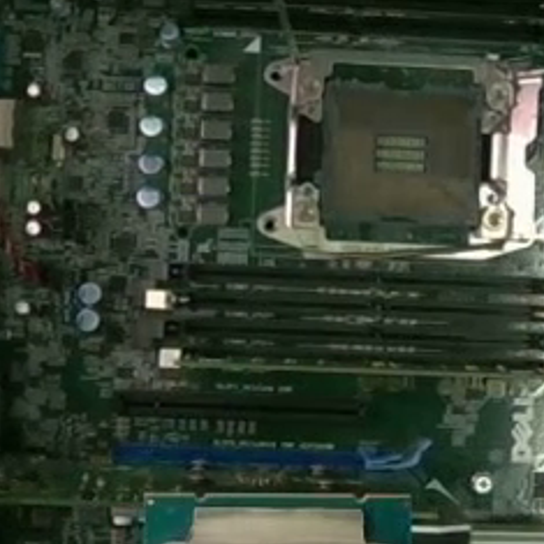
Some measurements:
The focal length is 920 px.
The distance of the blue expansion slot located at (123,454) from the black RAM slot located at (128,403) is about 18 mm.
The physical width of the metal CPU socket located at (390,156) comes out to 59 mm.
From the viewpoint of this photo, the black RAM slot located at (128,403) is 335 mm away.
